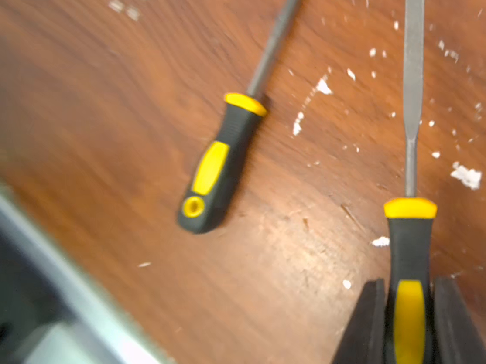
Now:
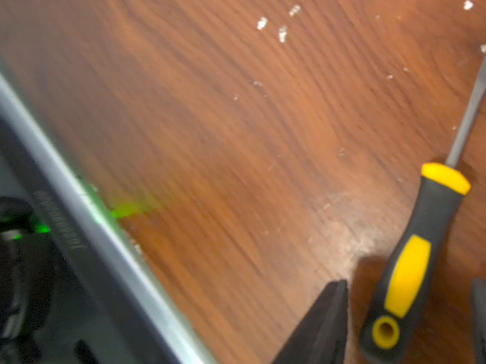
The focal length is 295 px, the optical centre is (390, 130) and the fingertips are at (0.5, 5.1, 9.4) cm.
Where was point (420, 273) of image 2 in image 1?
[220, 165]
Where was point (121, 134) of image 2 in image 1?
out of view
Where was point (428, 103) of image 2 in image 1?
[242, 57]
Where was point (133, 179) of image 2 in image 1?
[2, 134]
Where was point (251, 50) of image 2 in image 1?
[107, 26]
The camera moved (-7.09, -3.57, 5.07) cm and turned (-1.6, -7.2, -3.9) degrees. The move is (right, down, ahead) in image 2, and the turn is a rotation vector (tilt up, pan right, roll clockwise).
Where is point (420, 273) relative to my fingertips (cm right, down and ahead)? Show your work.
In image 1: (220, 165)
Lens distortion: small
Without the rotation = (220, 165) rotated by (1.6, 7.2, 3.9) degrees = (265, 145)
Disparity in x = 265 - 420 = -155 px
Pixels from centre = 265 - 390 = -125 px
Depth = (focal length * move right - pixels from centre * move ahead) / disparity = (295 * (-7.09) - (-125) * 5.07) / (-155) = (-2091.55 - (-633.75)) / (-155) = -1457.8 / (-155) = 9.4 cm
Right of the camera ≈ 1.0 cm
Down from the camera ≈ 4.2 cm
From the fingertips = (right, down, depth) - fingertips = (1.0, 4.2, 9.4) - (0.5, 5.1, 9.4) = (0.5, -0.9, 0.0) cm
Between the fingers? yes
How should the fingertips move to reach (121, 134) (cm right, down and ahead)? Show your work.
In image 1: out of view, so can't triangulate
Estimated depth ≈ 13.4 cm
Right of the camera = (x - centre x) * depth / focal length = (121 - 390) * 13.4 / 295 = -12.2 cm
Down from the camera = (y - centre y) * depth / focal length = (134 - 130) * 13.4 / 295 = 0.2 cm
From the fingertips = (right, down, depth) - fingertips = (-12.2, 0.2, 13.4) - (0.5, 5.1, 9.4) = (-12.7, -4.9, 4.0) cm
Between the fingers? no
